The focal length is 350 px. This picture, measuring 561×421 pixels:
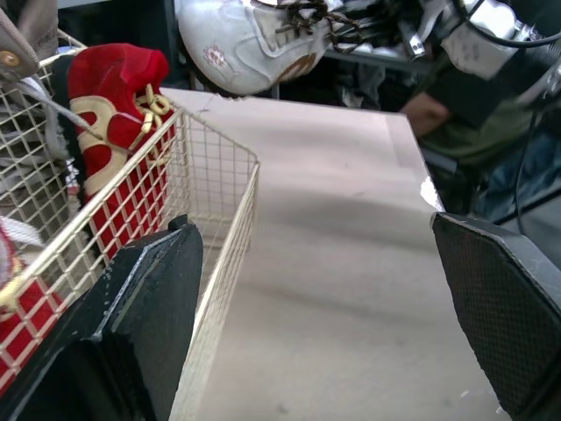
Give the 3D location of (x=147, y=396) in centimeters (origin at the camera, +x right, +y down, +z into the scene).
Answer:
(-2.5, 3.4, 6.1)

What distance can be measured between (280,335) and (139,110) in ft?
0.671

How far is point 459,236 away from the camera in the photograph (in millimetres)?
84

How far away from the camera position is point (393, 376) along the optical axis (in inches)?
10.10

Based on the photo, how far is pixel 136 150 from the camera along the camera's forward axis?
9.26 inches

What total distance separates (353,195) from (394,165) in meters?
0.114

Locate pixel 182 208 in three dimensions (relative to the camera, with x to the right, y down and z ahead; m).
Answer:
(-0.102, 0.001, 0.351)

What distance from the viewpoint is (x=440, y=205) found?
0.450m

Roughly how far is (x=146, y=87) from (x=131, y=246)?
204mm

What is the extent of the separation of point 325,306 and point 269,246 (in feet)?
0.300

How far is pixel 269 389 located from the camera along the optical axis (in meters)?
0.242

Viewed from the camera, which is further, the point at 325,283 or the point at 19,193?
the point at 325,283

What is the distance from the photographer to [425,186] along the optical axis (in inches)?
18.97

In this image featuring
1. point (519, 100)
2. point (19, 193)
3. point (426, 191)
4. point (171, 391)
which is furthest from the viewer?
point (426, 191)

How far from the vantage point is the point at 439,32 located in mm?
289

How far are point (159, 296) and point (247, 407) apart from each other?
203 millimetres

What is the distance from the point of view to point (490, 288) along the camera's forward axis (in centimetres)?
7.3

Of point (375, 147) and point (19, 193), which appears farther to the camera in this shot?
point (375, 147)

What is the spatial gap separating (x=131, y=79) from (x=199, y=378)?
213 millimetres

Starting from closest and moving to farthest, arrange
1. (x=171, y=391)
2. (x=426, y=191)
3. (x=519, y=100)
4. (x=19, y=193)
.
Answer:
1. (x=171, y=391)
2. (x=19, y=193)
3. (x=519, y=100)
4. (x=426, y=191)

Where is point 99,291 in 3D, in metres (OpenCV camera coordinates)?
(-0.033, 0.015, 0.062)

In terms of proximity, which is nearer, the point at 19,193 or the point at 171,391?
the point at 171,391

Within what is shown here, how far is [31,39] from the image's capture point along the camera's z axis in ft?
0.711
